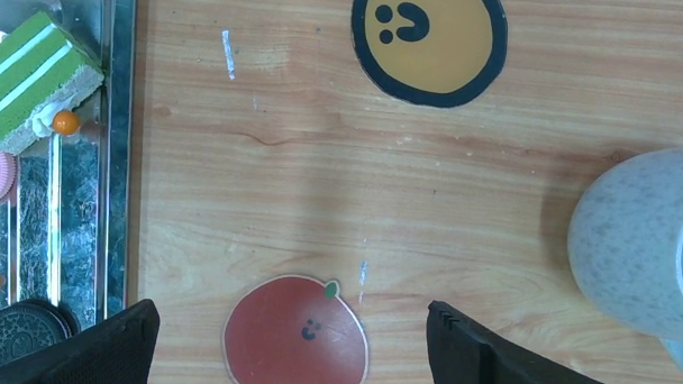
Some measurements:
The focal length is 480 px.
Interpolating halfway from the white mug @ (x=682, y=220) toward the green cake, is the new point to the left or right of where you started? Left
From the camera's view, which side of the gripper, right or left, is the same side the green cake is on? Left
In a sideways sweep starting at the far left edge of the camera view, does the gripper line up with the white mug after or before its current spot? After
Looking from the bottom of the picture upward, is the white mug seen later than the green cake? No
